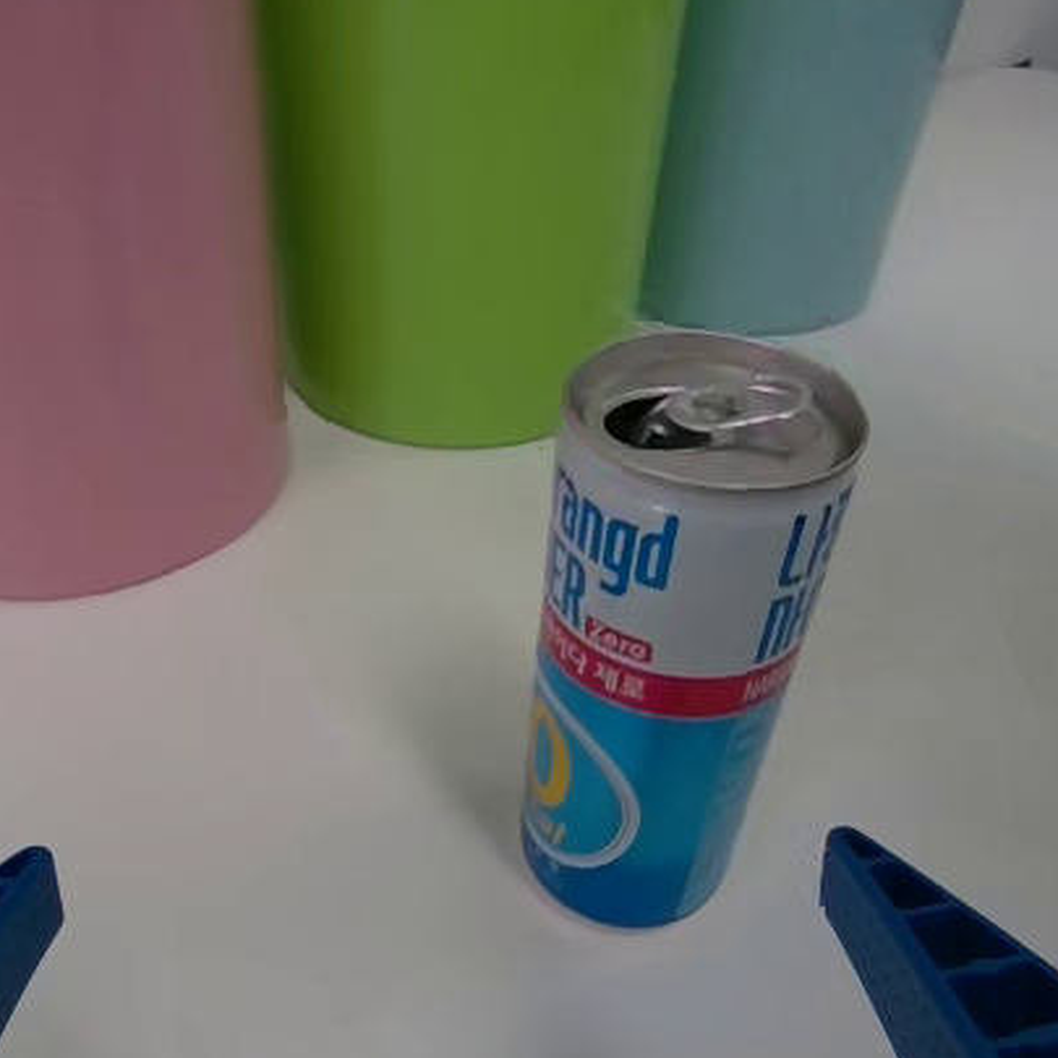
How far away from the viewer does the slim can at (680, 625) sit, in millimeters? 180 mm
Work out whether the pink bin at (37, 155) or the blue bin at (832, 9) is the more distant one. the blue bin
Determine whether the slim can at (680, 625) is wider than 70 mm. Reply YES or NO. NO
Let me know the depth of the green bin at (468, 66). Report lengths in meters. 0.309 m
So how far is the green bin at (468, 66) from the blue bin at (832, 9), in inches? 6.6 in
